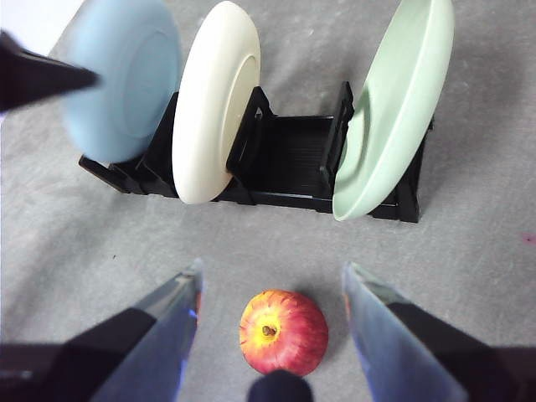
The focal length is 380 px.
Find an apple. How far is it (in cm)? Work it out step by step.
Location: (283, 327)
Edge pixels: (239, 330), (327, 334)
Apparent span = √((327 − 239)² + (334 − 330)²) = 88 px
Real span ≈ 7.2 cm
Depth = focal length × real span / apparent span = 380 × 7.2 / 88 = 31.1 cm
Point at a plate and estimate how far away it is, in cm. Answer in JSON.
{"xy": [222, 69], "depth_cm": 29.9}
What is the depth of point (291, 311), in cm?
29.9
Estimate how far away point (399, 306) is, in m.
0.099
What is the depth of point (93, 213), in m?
0.540
